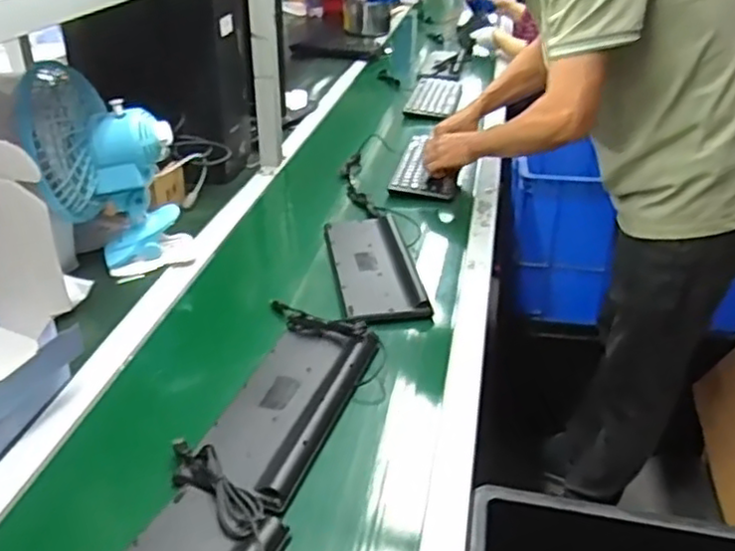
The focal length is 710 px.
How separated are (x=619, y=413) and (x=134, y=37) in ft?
3.800

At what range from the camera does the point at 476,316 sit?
0.989 meters

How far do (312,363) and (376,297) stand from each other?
163 mm

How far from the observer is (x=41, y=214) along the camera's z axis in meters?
0.728

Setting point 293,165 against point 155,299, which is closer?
point 155,299

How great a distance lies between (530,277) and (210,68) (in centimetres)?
81.1

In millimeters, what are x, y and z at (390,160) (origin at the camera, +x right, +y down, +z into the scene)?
(46, -233, 1434)

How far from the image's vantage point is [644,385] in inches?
53.75

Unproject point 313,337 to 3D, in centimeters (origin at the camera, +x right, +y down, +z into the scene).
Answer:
(-7.1, 8.1, 92.7)

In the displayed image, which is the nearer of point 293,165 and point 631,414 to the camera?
point 631,414

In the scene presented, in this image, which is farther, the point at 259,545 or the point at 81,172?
the point at 81,172

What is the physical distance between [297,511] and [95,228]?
0.615m

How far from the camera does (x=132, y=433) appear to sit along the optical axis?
100.2 cm

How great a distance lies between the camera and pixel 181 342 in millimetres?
1110

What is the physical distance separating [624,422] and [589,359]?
0.234 m

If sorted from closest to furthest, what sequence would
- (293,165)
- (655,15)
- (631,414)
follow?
(655,15) < (631,414) < (293,165)

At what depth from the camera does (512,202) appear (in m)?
1.522

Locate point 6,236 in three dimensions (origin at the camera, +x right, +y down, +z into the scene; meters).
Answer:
(-0.402, -0.044, 0.779)

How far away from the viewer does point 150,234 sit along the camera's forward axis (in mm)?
1073

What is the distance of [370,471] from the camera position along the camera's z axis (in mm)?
741

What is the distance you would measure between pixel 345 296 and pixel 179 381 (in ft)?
1.013

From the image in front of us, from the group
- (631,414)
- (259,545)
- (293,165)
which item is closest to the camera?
(259,545)

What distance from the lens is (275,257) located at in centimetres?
158.0
